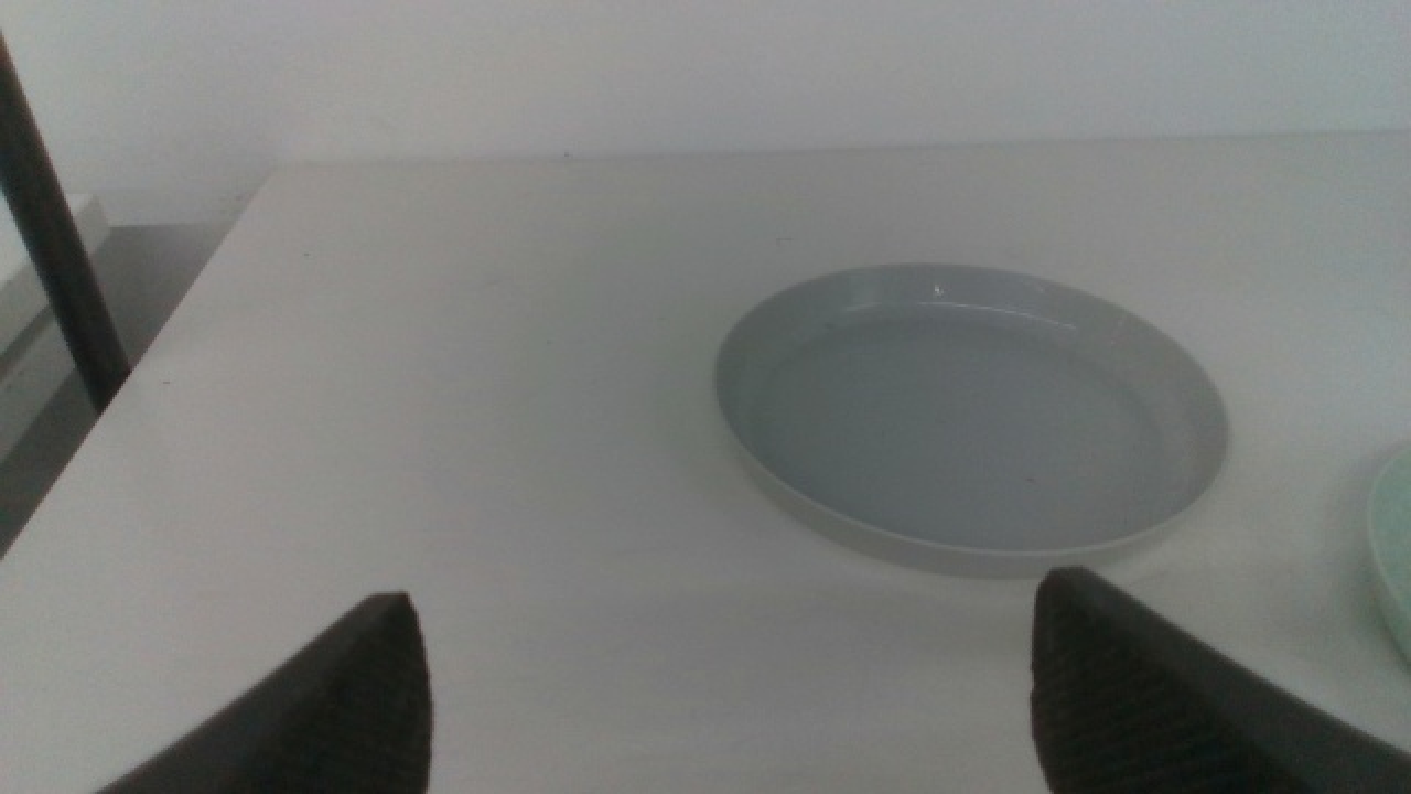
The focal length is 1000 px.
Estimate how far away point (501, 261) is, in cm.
49.6
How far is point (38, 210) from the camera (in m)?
0.368
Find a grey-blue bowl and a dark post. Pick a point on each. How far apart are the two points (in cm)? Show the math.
Grey-blue bowl: pixel (971, 413), depth ≈ 38.3 cm
Dark post: pixel (56, 221), depth ≈ 37.5 cm
Gap across the image ≈ 35.3 cm
Depth gap = 38.3 − 37.5 = 0.8 cm
Distance = √(gap across the image² + depth gap²) = √(35.3² + 0.8²) = 35.3 cm
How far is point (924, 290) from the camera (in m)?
0.447
